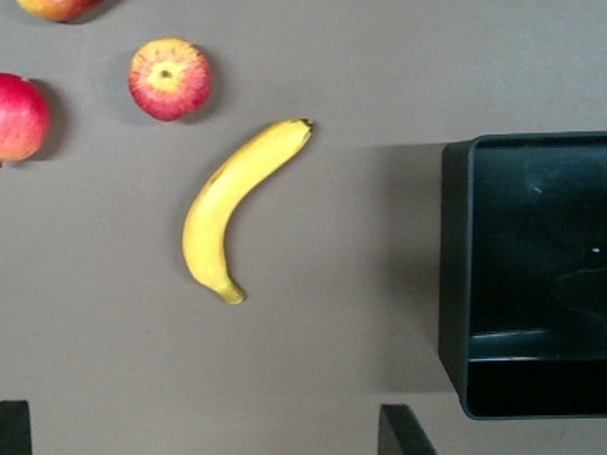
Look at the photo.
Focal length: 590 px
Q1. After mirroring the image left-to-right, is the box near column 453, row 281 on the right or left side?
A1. left

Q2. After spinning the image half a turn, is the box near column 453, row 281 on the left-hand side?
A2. yes

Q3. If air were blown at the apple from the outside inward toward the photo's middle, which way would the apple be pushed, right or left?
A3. right

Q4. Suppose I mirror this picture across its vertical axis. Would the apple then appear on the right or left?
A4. right

